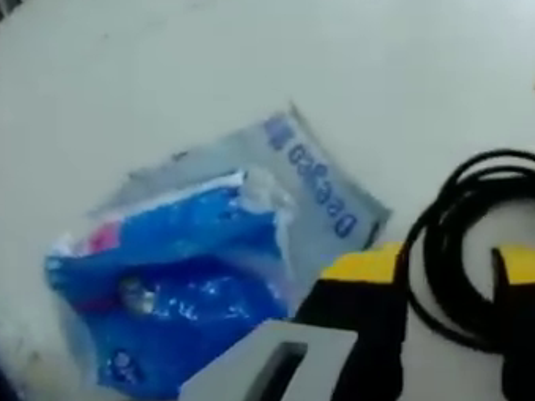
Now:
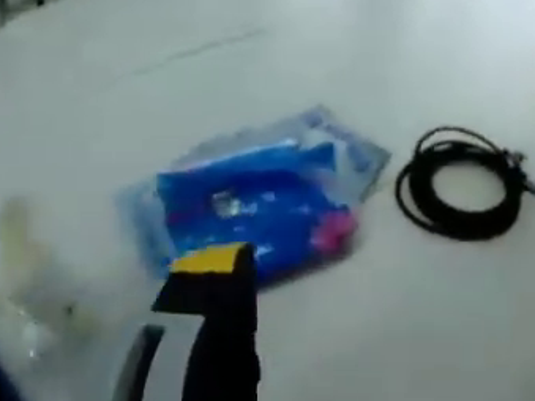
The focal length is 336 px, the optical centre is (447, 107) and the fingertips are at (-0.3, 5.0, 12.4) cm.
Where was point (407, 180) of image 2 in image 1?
[422, 242]
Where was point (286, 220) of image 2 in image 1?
[212, 330]
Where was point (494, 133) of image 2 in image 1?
out of view
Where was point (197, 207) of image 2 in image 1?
[103, 299]
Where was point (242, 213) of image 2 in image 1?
[156, 316]
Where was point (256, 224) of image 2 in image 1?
[171, 338]
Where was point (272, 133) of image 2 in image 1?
[221, 156]
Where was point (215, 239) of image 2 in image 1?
[133, 342]
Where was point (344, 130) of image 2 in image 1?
[320, 157]
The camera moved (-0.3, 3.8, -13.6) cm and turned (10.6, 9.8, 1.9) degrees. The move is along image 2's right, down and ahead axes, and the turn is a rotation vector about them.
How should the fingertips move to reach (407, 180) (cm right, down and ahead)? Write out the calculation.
Same point in image 1: (422, 242)
Lens distortion: small
Corrected for the turn = (422, 242) rotated by (-10.6, -9.8, -1.9) degrees = (363, 328)
Shift in y = 328 - 180 = 148 px
Pixels from centre = 328 - 107 = 221 px
Depth = (focal length · move down - pixels from centre · move ahead) / shift = (336 · 3.8 - 221 · (-13.6)) / 148 = (1276.8 - (-3005.6)) / 148 = 4282.4 / 148 = 28.9 cm
Right of the camera = (x - centre x) · depth / focal length = (407 - 447) · 28.9 / 336 = -3.4 cm
Down from the camera = (y - centre y) · depth / focal length = (180 - 107) · 28.9 / 336 = 6.3 cm
From the fingertips = (right, down, depth) - fingertips = (-3.4, 6.3, 28.9) - (-0.3, 5.0, 12.4) = (-3.1, 1.3, 16.5) cm
Between the fingers? no
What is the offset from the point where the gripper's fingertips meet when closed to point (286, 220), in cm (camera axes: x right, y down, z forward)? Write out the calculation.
Same point in image 1: (212, 330)
Lens distortion: too large to triangulate
Estimated depth ≈ 19.0 cm
Right of the camera ≈ -10.4 cm
Down from the camera ≈ 7.2 cm
From the fingertips = (right, down, depth) - fingertips = (-10.4, 7.2, 19.0) - (-0.3, 5.0, 12.4) = (-10.1, 2.2, 6.6) cm
Between the fingers? no
